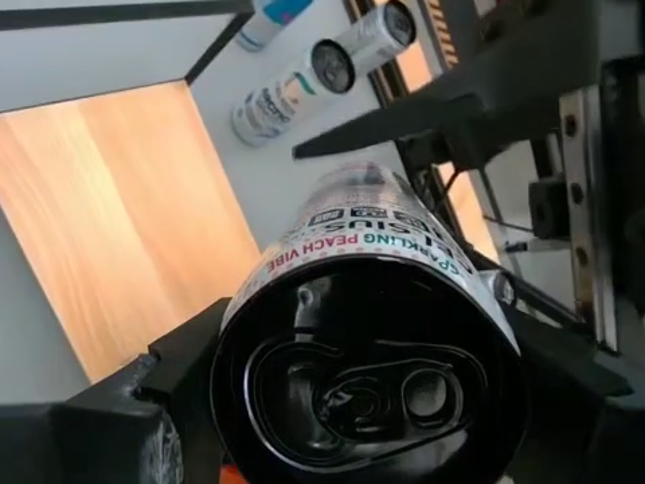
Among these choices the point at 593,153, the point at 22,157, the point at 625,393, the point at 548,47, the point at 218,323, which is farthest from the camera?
the point at 22,157

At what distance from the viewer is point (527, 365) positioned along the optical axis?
0.07m

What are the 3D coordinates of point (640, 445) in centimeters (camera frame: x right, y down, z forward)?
(3.7, 2.4, 5.1)

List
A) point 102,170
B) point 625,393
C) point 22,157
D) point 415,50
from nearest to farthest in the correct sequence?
point 625,393 < point 22,157 < point 102,170 < point 415,50

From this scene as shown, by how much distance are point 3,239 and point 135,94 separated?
6.68 inches

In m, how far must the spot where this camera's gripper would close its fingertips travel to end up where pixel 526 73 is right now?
0.08

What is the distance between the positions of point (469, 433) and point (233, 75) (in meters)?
0.51

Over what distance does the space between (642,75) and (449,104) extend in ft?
0.17

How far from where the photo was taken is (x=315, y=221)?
0.321 feet

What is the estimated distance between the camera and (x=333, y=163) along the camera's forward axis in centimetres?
59.9

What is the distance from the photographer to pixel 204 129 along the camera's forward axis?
0.44 m

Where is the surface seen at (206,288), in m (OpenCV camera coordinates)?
(-0.112, 0.044, 0.413)

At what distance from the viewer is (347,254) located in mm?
78

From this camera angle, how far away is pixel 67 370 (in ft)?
1.19

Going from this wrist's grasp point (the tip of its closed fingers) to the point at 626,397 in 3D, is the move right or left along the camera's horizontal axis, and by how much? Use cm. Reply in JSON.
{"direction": "right", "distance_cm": 3.6}

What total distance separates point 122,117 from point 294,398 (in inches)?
14.90

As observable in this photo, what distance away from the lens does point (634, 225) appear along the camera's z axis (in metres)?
0.13

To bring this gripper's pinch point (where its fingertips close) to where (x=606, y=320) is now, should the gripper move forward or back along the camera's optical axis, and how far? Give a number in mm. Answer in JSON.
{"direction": "forward", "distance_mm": 35}

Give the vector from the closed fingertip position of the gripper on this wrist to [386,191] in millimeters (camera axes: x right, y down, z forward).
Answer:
(11, -34, 9)

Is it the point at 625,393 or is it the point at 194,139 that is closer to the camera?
the point at 625,393

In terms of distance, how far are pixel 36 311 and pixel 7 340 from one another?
31 millimetres

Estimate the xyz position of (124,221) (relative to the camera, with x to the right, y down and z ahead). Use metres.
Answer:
(-0.173, -0.018, 0.372)

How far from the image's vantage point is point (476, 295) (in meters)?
0.08

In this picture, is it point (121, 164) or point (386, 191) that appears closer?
point (386, 191)

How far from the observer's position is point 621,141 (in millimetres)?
130

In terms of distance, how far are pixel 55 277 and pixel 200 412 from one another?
32.1cm

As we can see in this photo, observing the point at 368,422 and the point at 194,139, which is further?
the point at 194,139
